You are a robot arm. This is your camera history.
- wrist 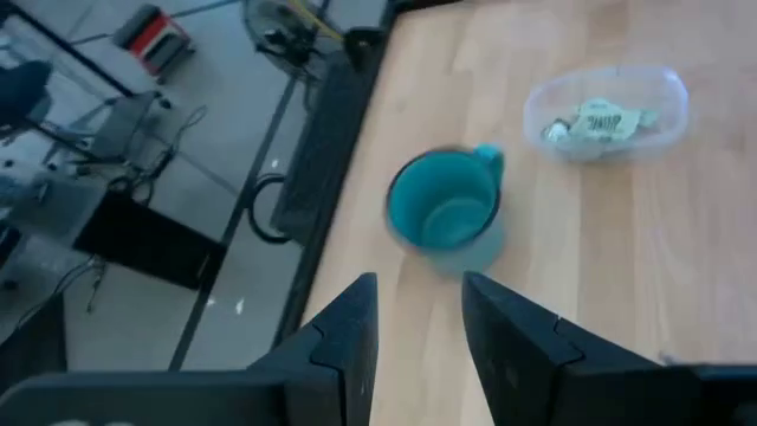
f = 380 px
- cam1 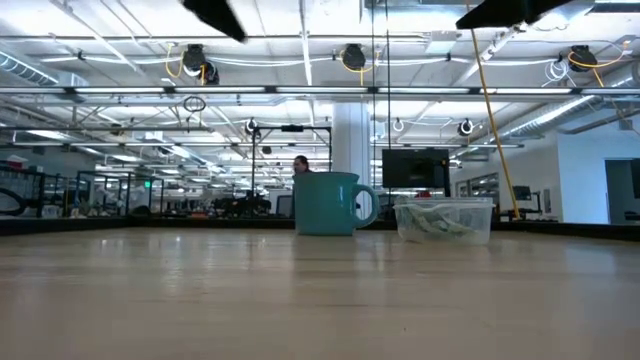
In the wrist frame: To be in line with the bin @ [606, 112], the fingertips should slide 23.0 cm to the right.
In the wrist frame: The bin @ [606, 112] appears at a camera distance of 40.8 cm.
